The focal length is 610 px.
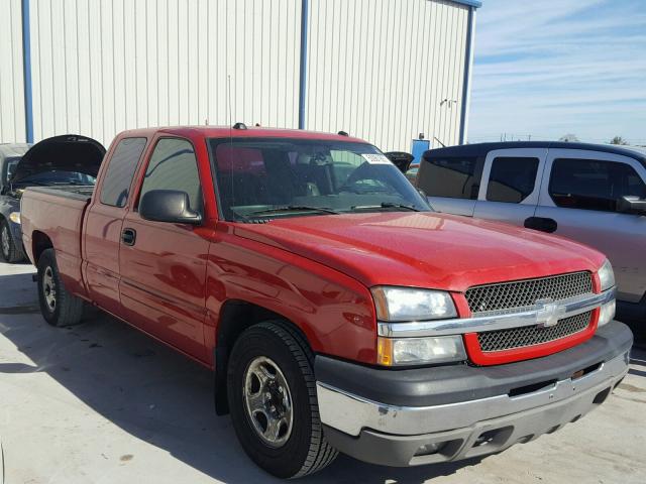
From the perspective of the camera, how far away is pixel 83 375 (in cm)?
457

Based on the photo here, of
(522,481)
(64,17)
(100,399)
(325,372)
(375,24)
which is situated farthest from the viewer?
(375,24)

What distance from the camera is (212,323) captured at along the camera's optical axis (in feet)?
11.2

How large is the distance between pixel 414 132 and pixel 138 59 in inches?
396

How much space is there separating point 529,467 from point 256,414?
153 cm

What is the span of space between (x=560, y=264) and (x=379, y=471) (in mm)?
1458

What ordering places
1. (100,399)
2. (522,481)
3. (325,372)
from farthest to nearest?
1. (100,399)
2. (522,481)
3. (325,372)

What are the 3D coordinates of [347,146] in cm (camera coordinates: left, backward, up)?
(-18, -449, 71)

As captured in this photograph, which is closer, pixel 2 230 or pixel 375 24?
pixel 2 230

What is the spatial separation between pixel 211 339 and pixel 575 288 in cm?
199

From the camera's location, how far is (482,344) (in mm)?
2686

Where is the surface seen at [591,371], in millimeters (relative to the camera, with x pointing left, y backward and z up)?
(-1335, -3006, -643)

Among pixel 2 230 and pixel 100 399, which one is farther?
pixel 2 230

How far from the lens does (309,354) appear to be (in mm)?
2803

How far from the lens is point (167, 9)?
14.9 meters

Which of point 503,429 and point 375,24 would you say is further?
point 375,24

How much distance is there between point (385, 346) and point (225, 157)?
5.89ft

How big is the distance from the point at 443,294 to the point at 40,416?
2762 mm

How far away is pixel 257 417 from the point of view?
317cm

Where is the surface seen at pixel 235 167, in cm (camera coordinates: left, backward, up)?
(54, -371, 45)

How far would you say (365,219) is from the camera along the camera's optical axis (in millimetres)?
3584

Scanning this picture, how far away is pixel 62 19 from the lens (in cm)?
1357

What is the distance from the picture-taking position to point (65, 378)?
4492mm
